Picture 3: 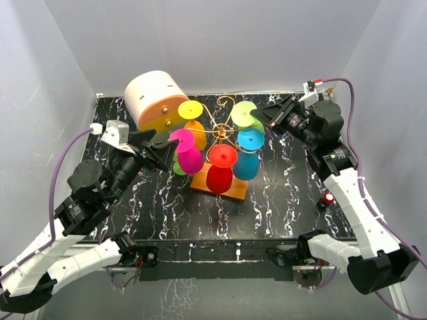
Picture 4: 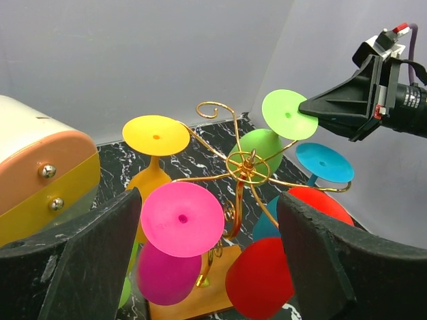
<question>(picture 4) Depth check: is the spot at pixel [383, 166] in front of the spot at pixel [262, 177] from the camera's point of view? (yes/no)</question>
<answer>no</answer>
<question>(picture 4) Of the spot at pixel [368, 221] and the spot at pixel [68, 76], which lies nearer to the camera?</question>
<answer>the spot at pixel [68, 76]</answer>
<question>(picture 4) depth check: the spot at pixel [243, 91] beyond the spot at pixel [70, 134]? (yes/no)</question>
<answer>yes</answer>
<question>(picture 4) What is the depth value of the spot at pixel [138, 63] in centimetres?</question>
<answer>71.2 cm</answer>
